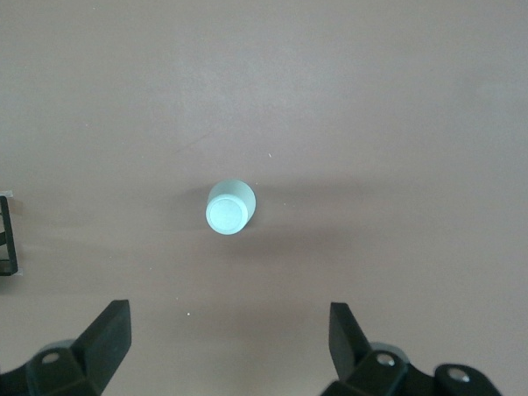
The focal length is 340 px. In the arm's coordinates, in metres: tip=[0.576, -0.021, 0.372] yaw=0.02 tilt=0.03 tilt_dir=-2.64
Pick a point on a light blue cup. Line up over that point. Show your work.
Light blue cup: pixel (231, 201)
Spot straight below the gripper: (252, 196)
Offset right in the image ≈ -0.026 m
Offset up in the image ≈ 0.005 m
Image right, in the arm's axes = (cos(yaw), sin(yaw)) = (cos(0.02), sin(0.02)) = (1.000, 0.020)
Image up, in the arm's axes = (-sin(yaw), cos(yaw)) = (-0.020, 1.000)
Move = offset right × image right + offset up × image up = -0.026 × (1.000, 0.020) + 0.005 × (-0.020, 1.000) = (-0.026, 0.004) m
New position = tip + move = (0.576, -0.021) + (-0.026, 0.004) = (0.550, -0.017) m
Distance to move = √((-0.026)² + 0.004²) = 0.026 m
Lined up before moving (within 0.02 m)? 0.026 ≥ 0.02, so no
